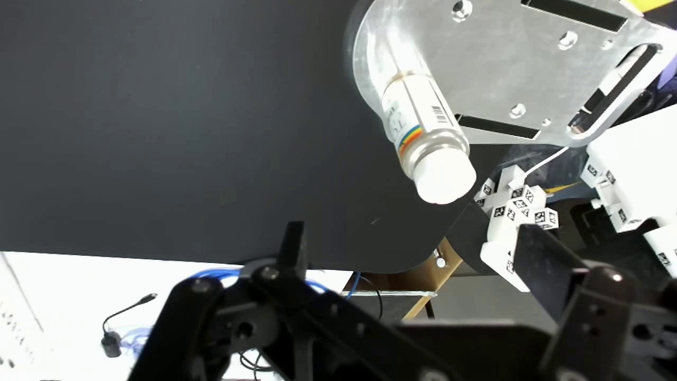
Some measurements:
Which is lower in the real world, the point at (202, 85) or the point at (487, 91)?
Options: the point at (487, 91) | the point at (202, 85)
the point at (202, 85)
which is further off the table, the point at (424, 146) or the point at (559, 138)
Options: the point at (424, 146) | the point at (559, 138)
the point at (424, 146)
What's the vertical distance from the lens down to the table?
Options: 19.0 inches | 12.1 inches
12.1 inches
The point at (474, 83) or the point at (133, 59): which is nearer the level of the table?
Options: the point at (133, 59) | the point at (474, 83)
the point at (133, 59)
